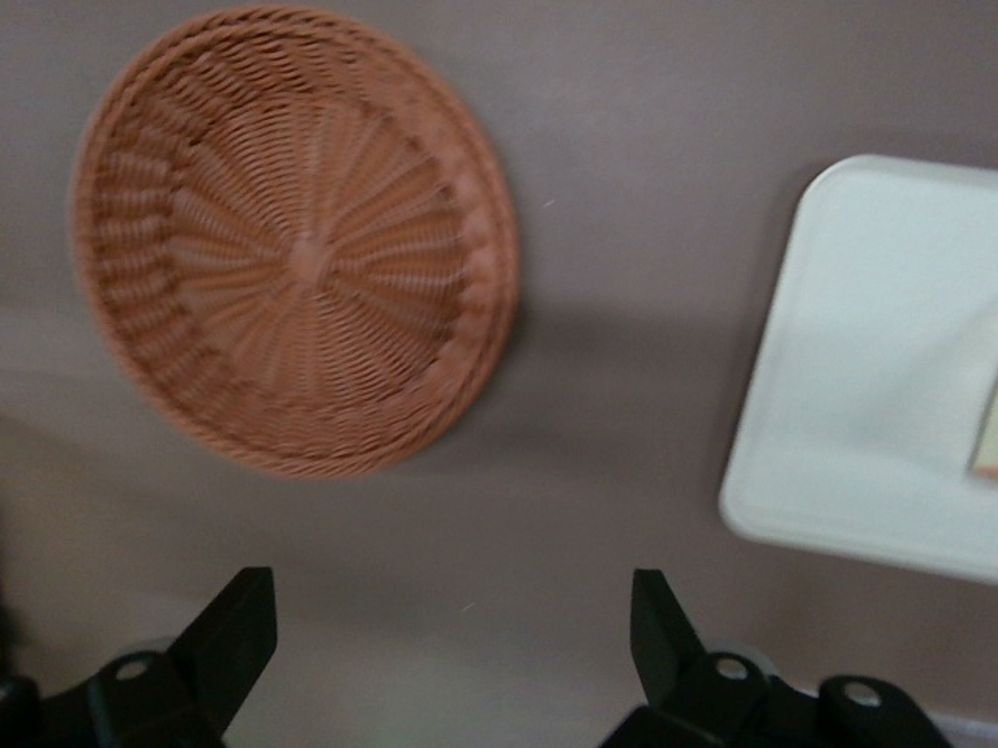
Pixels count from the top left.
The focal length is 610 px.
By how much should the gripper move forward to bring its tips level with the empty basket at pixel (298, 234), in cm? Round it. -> 28 centimeters from the fingertips.
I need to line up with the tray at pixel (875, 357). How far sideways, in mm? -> Looks like 263 millimeters right.
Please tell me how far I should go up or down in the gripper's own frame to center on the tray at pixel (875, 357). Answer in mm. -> It's 28 millimeters up in the gripper's frame.
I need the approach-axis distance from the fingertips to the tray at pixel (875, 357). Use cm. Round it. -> Around 25 centimeters to go.
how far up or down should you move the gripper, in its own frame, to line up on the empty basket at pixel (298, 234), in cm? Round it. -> The gripper should go 11 centimeters up.
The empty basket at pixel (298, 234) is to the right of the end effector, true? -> no
